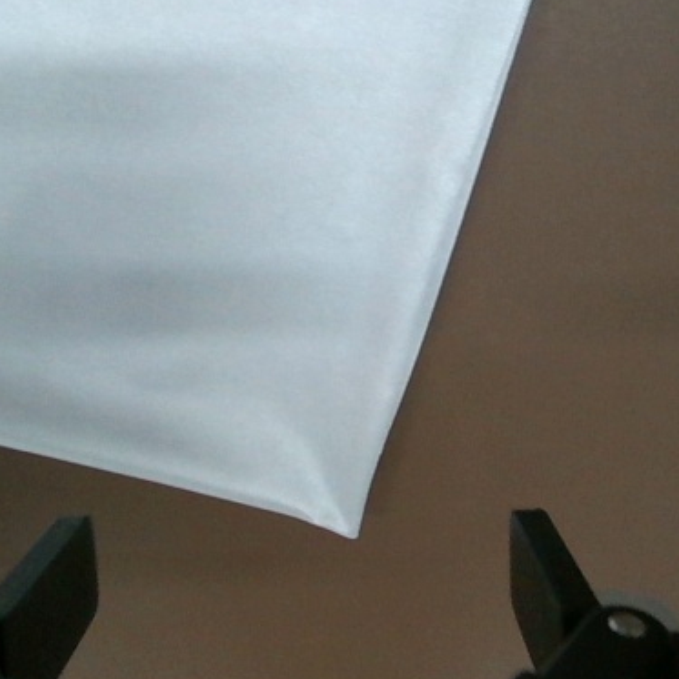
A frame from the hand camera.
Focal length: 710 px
What depth does the camera see the cloth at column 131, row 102 at?
A. 5.9 inches
B. 26.7 inches
C. 12.5 inches
Answer: C
Which way is the cloth, left or right of the gripper jaws?
A. left
B. right
Answer: A
From what the wrist cam shows, up or down to be dead-on the cloth?
A. up
B. down
Answer: A
